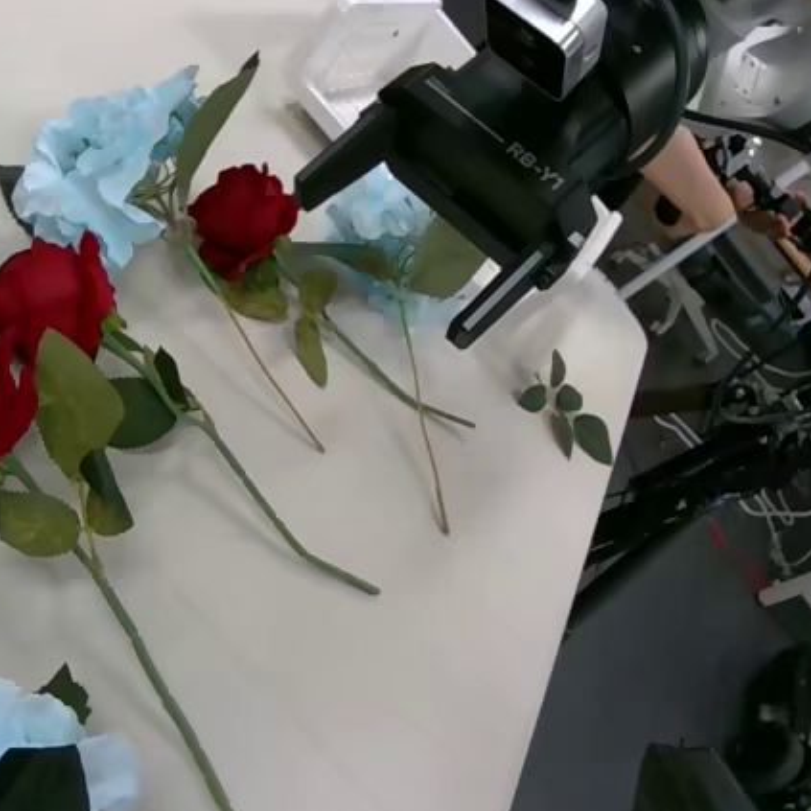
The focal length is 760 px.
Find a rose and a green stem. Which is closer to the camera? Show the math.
Rose: at (242, 217), depth ≈ 54.6 cm
Green stem: at (119, 349), depth ≈ 43.7 cm
Compare the depths: 43.7 < 54.6
Closer to the camera: green stem
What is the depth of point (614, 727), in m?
1.897
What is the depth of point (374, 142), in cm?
35.3
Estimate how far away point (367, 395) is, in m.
0.626
